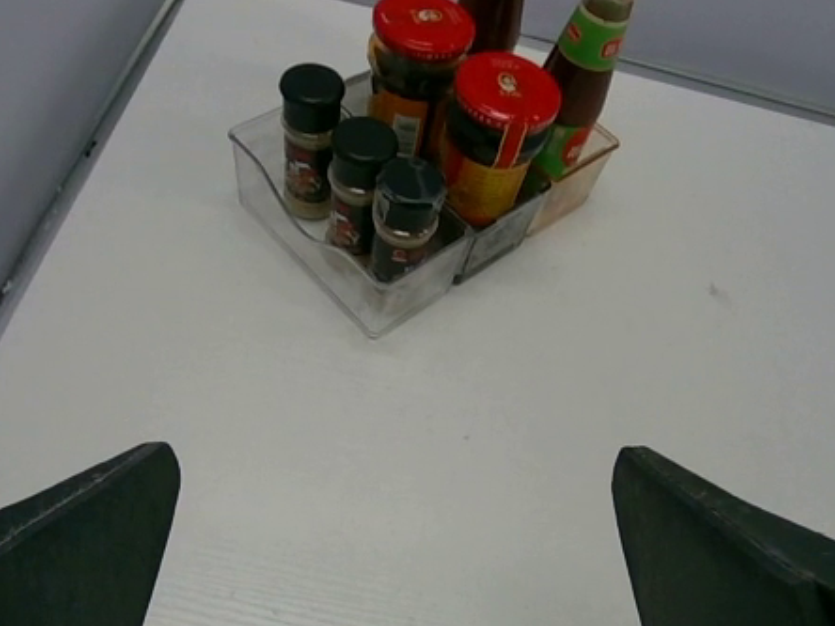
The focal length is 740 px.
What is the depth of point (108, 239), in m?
0.497
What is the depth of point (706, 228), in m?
0.604
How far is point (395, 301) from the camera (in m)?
0.461
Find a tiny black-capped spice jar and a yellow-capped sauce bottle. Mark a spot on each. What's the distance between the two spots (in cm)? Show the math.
Tiny black-capped spice jar: at (311, 87), depth ~ 45.0 cm
Yellow-capped sauce bottle: at (583, 59), depth ~ 47.2 cm
Gap across the image ~ 17.5 cm
Depth gap = 47.2 - 45.0 = 2.2 cm
Straight-line distance = sqrt(gap across the image**2 + depth gap**2) = sqrt(17.5**2 + 2.2**2) = 17.6 cm
